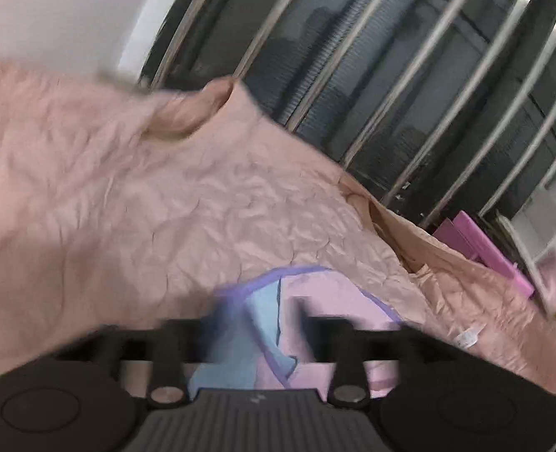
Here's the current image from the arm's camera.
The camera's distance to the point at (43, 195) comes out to 185mm.
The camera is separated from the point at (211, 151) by 423mm.
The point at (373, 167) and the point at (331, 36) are 290mm apart.
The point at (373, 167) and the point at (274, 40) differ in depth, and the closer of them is the point at (274, 40).
